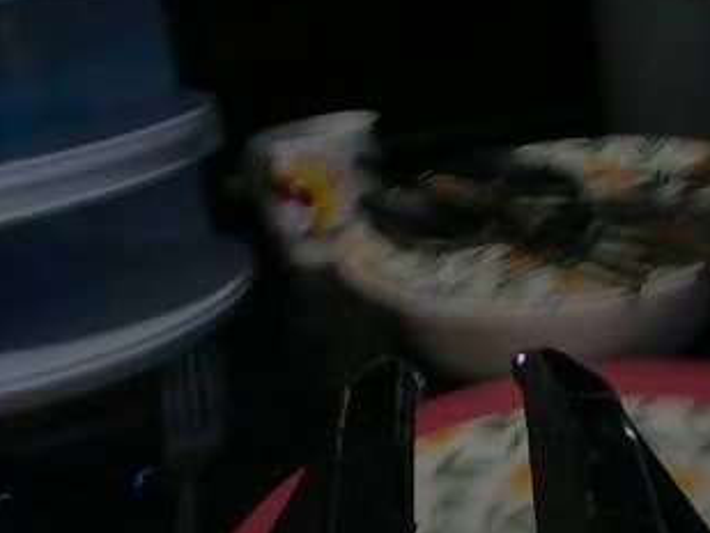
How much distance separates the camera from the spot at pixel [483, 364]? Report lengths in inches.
approximately 13.4 inches
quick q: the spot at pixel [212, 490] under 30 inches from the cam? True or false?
true
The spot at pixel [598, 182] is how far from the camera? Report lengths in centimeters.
approximately 41.4 centimeters
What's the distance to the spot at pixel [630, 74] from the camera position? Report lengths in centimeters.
approximately 50.9 centimeters
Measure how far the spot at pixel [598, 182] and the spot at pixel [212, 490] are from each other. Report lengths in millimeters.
approximately 212 millimeters
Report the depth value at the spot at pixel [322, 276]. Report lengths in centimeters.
approximately 53.5 centimeters
